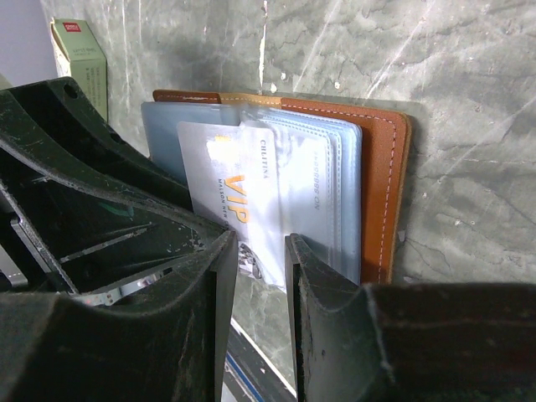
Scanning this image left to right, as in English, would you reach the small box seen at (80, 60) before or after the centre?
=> before
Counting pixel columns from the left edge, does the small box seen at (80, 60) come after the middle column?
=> no
